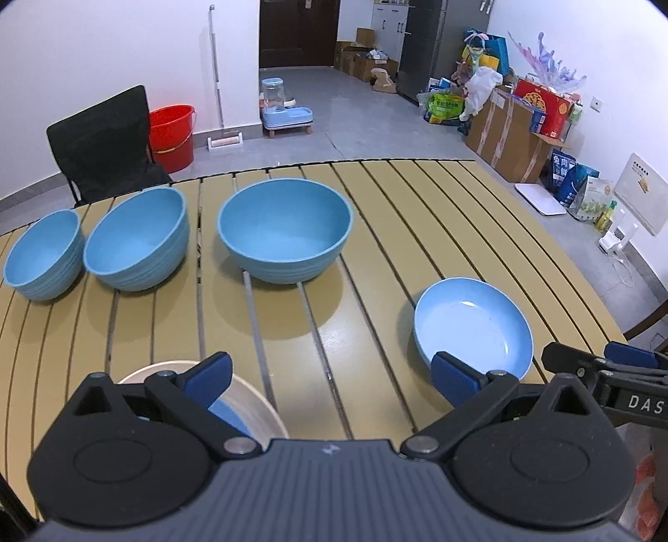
Between pixel [358, 179] and pixel [374, 157], which is nearer the lens?
pixel [358, 179]
Between pixel [427, 58] and pixel [271, 109], which is nearer the lens?
pixel [271, 109]
Between pixel [362, 433] and pixel [211, 207], which is nearer the lens?
pixel [362, 433]
how far is it pixel [427, 58] to pixel [362, 433]
Measure in centimeters. Leave out the unit.
275.3
